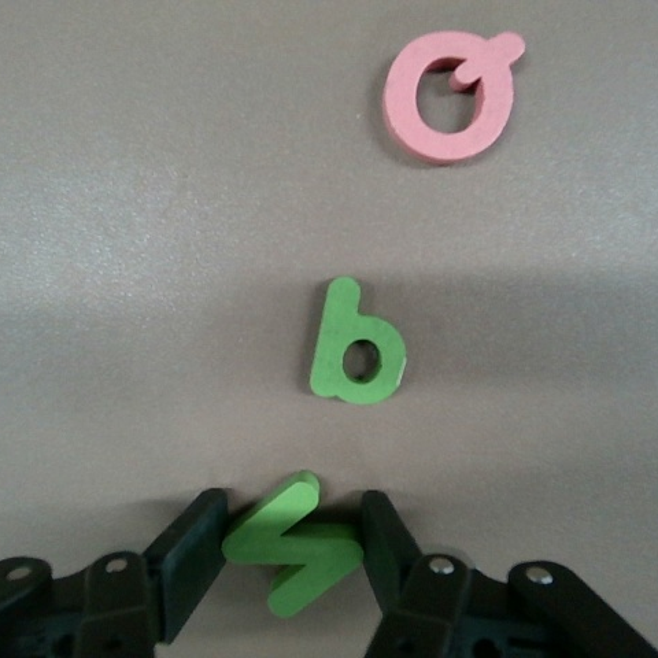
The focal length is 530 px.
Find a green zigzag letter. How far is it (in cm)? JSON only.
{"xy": [294, 546], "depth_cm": 14.5}
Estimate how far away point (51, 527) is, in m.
0.156
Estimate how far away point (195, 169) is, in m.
0.146
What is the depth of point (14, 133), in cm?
14.6
